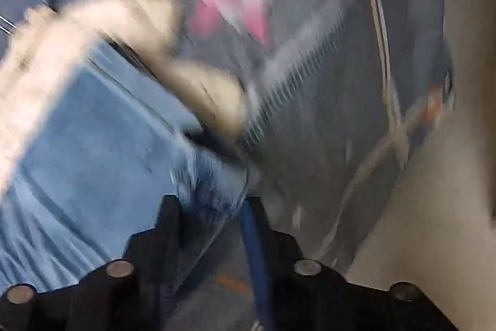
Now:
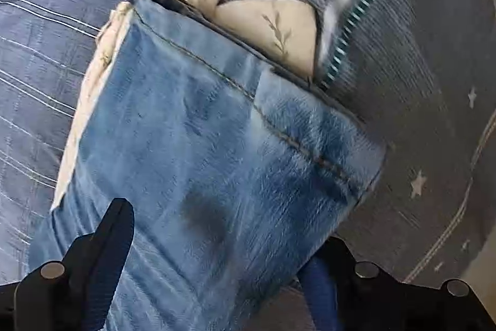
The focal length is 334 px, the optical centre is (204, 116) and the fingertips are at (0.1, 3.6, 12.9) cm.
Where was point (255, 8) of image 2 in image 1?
[192, 70]
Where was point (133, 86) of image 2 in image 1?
[79, 120]
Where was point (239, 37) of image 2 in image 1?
[178, 93]
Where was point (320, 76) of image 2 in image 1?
[237, 136]
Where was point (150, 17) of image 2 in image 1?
[103, 62]
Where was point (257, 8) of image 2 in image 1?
[194, 71]
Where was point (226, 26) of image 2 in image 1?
[168, 81]
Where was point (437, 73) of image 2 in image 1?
[324, 136]
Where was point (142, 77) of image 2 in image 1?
[88, 114]
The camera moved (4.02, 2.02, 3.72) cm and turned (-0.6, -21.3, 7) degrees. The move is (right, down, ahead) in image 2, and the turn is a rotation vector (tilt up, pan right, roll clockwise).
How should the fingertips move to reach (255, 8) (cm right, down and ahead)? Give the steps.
Same point in image 1: (192, 70)
Lens distortion: small
Corrected for the turn = (192, 70) rotated by (0.6, 21.3, -7) degrees = (314, 58)
Disparity in x = 314 − 255 = 59 px
Pixels from centre = 314 − 204 = 110 px
Depth = (focal length × move right − pixels from centre × move ahead) ÷ disparity = (334 × 4.02 − 110 × 3.72) ÷ 59 = (1342.68 − 409.2) ÷ 59 = 933.48 ÷ 59 = 15.8 cm
Right of the camera ≈ 2.5 cm
Down from the camera ≈ -5.3 cm
Offset = (right, down, depth) − fingertips = (2.5, -5.3, 15.8) − (0.1, 3.6, 12.9) = (2.4, -8.9, 2.9) cm
Between the fingers? no
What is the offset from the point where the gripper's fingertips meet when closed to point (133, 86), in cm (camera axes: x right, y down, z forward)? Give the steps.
Same point in image 1: (79, 120)
Lens distortion: small
Corrected for the turn = (79, 120) rotated by (0.6, 21.3, -7) degrees = (209, 123)
Disparity in x = 209 − 133 = 76 px
Pixels from centre = 209 − 204 = 5 px
Depth = (focal length × move right − pixels from centre × move ahead) ÷ disparity = (334 × 4.02 − 5 × 3.72) ÷ 76 = (1342.68 − 18.6) ÷ 76 = 1324.08 ÷ 76 = 17.4 cm
Right of the camera = (x − centre x) × depth ÷ focal length = (133 − 204) × 17.4 ÷ 334 = -3.7 cm
Down from the camera = (y − centre y) × depth ÷ focal length = (86 − 116) × 17.4 ÷ 334 = -1.6 cm
Offset = (right, down, depth) − fingertips = (-3.7, -1.6, 17.4) − (0.1, 3.6, 12.9) = (-3.8, -5.2, 4.5) cm
Between the fingers? no
